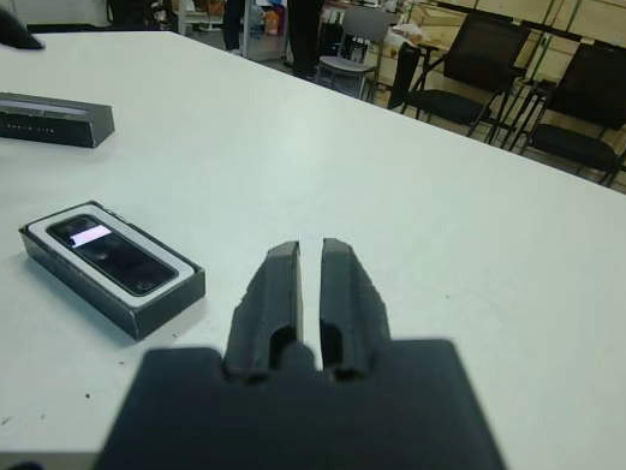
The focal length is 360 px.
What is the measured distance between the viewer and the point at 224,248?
26.0 centimetres

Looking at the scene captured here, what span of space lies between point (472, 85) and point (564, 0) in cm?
57.5

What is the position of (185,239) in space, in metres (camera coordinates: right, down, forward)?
(-0.094, 0.004, 0.261)

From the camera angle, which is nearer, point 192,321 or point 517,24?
point 192,321

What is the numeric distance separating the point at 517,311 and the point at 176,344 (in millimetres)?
232

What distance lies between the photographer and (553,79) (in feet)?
6.712

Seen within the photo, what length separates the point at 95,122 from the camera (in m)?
0.345

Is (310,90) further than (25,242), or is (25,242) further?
(310,90)

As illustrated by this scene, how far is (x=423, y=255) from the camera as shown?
29.5 cm

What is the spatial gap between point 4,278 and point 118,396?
4.46 inches

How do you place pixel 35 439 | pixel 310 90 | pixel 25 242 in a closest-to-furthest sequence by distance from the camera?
pixel 35 439, pixel 25 242, pixel 310 90

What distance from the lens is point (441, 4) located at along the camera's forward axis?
244.8 centimetres

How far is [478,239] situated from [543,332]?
0.108 m

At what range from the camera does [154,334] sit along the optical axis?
18.9cm

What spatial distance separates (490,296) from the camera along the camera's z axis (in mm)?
267

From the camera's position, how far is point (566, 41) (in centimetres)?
198.2

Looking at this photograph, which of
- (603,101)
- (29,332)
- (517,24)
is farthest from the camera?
(517,24)

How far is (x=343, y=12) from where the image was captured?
2708 mm

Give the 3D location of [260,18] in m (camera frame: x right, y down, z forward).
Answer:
(-0.525, -2.135, 3.696)

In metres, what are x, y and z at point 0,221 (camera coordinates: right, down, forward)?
(-0.217, -0.009, 0.245)

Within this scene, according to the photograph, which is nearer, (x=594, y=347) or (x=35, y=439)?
(x=35, y=439)

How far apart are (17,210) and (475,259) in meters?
0.358

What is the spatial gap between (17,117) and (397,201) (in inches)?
14.39
